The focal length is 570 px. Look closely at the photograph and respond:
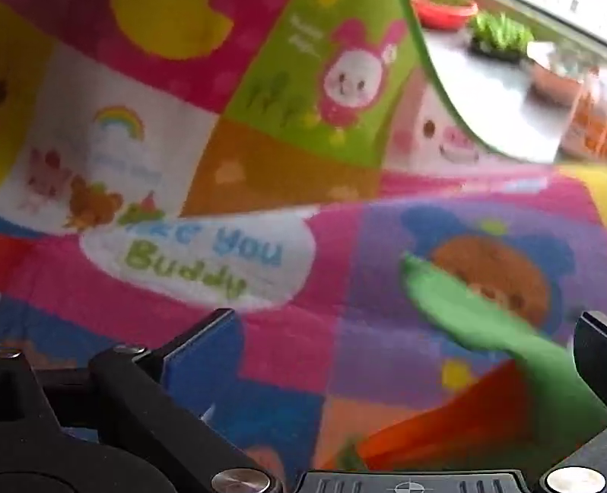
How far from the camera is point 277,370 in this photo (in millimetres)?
302

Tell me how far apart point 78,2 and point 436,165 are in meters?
0.435

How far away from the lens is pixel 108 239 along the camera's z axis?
34.9cm

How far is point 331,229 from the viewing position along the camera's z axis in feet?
1.252

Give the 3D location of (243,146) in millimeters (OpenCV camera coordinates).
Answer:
(-64, -104, 596)

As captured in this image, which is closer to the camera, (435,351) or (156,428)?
(156,428)

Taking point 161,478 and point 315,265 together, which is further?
point 315,265

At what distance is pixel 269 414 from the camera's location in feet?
0.925

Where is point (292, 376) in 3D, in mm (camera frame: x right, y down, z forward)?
(-7, 70, 300)

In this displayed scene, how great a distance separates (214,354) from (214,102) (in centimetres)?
46.7

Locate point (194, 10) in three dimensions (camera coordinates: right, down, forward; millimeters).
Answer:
(-109, -216, 497)

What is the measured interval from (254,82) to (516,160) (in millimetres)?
328

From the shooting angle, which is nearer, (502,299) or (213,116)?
(502,299)

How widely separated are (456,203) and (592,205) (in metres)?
0.133

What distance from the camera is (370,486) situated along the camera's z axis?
0.064m

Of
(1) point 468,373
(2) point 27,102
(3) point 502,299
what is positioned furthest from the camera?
(2) point 27,102

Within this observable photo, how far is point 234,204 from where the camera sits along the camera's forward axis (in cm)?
59.6

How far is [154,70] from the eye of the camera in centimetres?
51.5

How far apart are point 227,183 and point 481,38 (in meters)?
2.048

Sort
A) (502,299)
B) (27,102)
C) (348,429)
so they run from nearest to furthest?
1. (348,429)
2. (502,299)
3. (27,102)

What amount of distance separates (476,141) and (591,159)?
116.6 centimetres

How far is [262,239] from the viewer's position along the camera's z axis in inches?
14.56

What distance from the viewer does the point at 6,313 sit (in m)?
0.299
